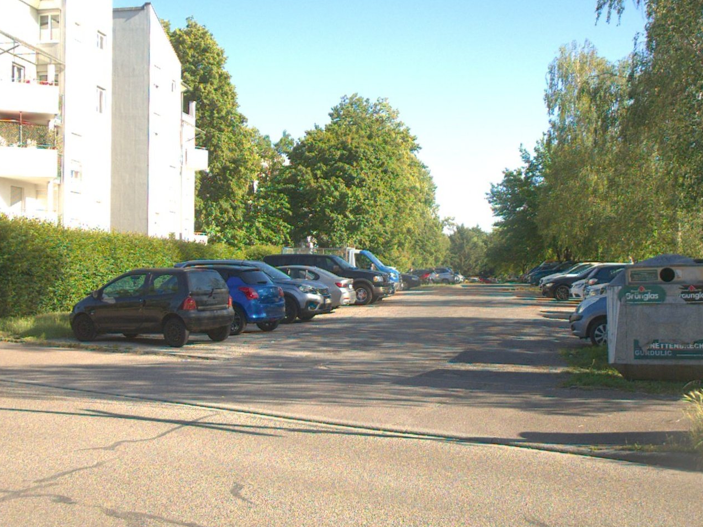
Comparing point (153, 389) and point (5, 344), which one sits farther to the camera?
point (5, 344)

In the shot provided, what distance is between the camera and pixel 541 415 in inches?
389

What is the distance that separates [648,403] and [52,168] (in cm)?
3378

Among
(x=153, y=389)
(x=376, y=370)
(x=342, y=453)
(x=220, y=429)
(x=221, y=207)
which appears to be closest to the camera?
(x=342, y=453)

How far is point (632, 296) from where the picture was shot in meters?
11.6

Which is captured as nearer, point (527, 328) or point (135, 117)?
point (527, 328)

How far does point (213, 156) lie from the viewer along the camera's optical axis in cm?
7094

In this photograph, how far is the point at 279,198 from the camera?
7304 centimetres

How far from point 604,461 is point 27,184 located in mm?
38103

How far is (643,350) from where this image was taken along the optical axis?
11.5 metres

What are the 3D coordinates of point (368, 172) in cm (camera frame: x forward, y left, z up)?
(7835, -143, 757)

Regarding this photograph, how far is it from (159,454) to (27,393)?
16.0ft

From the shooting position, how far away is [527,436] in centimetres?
894

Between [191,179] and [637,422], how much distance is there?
185 ft

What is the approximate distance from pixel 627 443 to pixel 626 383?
3168 millimetres

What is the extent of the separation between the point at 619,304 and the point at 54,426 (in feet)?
23.2

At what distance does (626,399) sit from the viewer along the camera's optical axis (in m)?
10.6

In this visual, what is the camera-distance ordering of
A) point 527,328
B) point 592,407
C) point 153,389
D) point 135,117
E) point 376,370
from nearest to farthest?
point 592,407
point 153,389
point 376,370
point 527,328
point 135,117

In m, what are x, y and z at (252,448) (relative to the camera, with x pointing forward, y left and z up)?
(8.06, 0.90, -1.60)

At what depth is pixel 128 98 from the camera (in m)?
52.2

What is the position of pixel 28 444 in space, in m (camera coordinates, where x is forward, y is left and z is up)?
(7.95, 2.91, -1.56)

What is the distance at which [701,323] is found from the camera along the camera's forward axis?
11.2m

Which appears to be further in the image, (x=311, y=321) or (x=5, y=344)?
(x=311, y=321)
